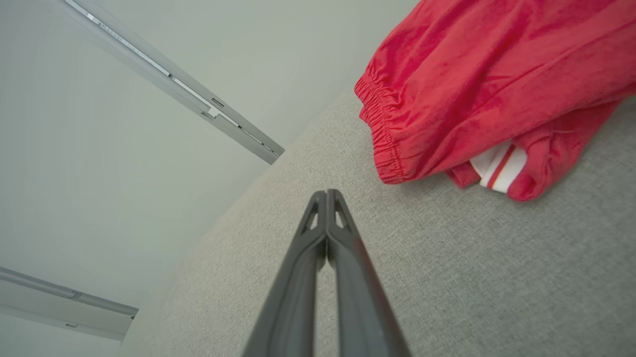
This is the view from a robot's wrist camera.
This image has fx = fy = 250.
the surface at (172, 223) distance to camera: 86.8 centimeters
camera range to the surface at (582, 32): 11.2 centimeters
the surface at (88, 224) distance to camera: 80.8 centimeters
the surface at (133, 224) or the surface at (519, 144) nearer camera: The surface at (519, 144)
camera-to-surface at (62, 28) distance: 52.1 centimeters
the surface at (93, 270) camera range: 91.1 centimeters
